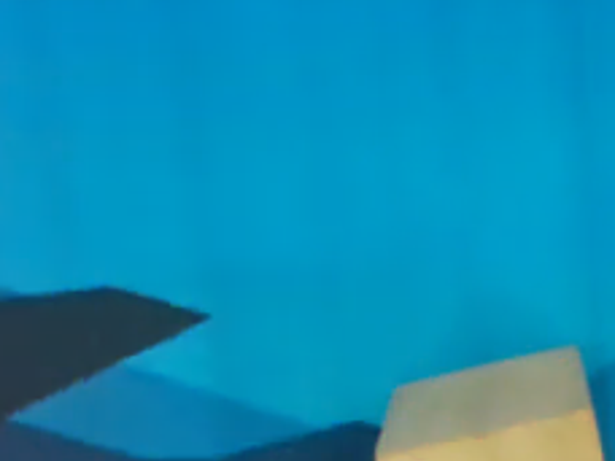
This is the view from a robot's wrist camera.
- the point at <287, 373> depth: 13.9 inches
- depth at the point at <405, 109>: 13.2 inches
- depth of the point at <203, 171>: 13.6 inches
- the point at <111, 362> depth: 14.1 inches
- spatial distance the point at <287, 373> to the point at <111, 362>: 1.9 inches
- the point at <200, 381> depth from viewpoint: 14.0 inches
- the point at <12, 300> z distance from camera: 14.2 inches
